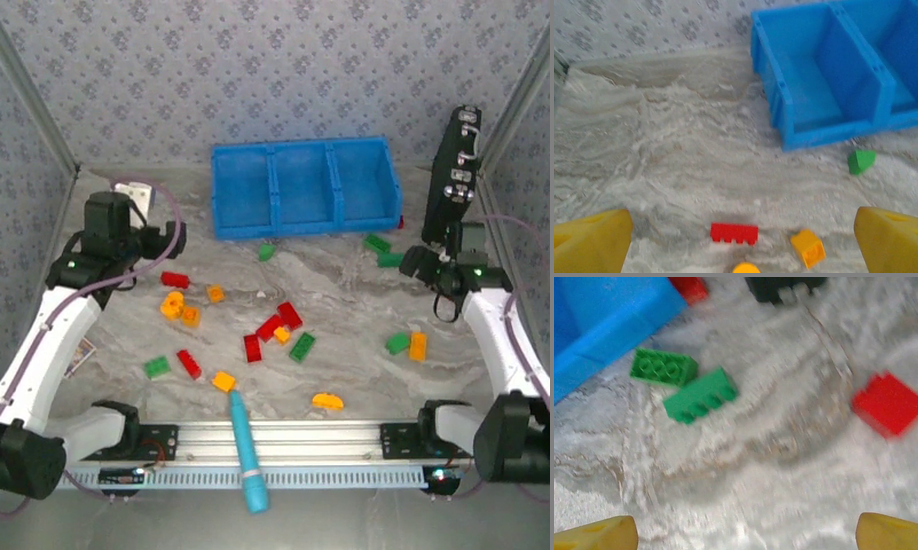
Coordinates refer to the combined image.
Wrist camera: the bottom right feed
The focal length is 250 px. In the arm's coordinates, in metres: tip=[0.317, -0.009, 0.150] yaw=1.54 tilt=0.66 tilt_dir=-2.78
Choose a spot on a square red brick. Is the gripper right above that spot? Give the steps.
Square red brick: pixel (889, 403)
Where the gripper would land: (791, 495)
Offset right in the image ≈ 0.077 m
Offset up in the image ≈ 0.066 m
Image right, in the arm's axes = (cos(yaw), sin(yaw)) = (cos(1.54), sin(1.54)) = (0.031, 1.000)
Image up, in the arm's axes = (-sin(yaw), cos(yaw)) = (-1.000, 0.031)
Move = offset right · image right + offset up · image up = 0.077 · (0.031, 1.000) + 0.066 · (-1.000, 0.031) = (-0.064, 0.079) m
Target = tip + move = (0.317, -0.009) + (-0.064, 0.079) = (0.253, 0.070) m
Length of the move = √((-0.064)² + 0.079²) = 0.102 m
Lined up (within 0.02 m)? 0.102 ≥ 0.02, so no
